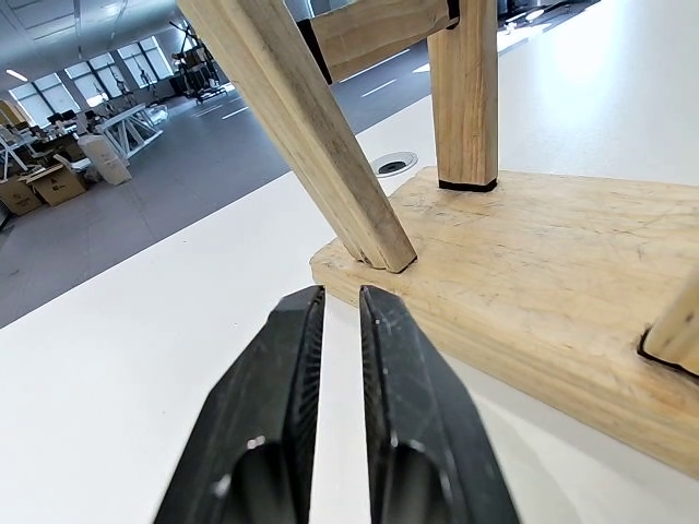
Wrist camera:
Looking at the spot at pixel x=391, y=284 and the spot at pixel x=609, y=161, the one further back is the spot at pixel x=609, y=161.
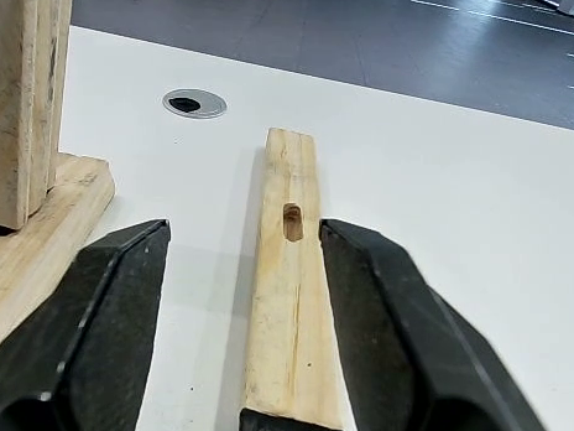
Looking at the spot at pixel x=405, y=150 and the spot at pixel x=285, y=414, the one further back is the spot at pixel x=405, y=150.
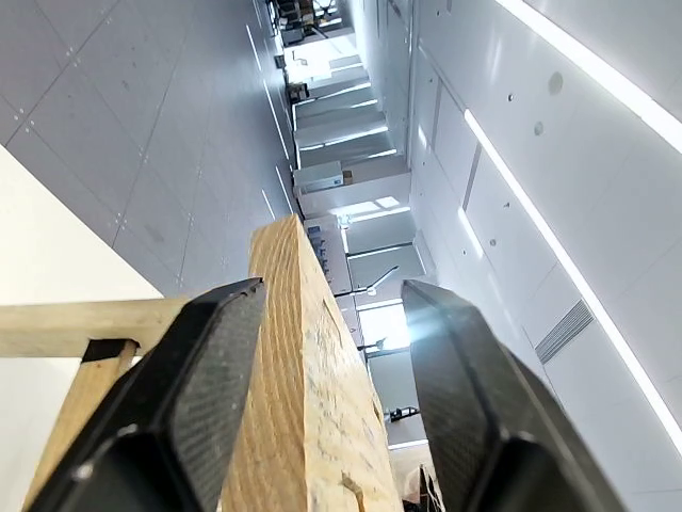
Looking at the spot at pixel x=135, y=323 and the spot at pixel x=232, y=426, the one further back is the spot at pixel x=135, y=323.
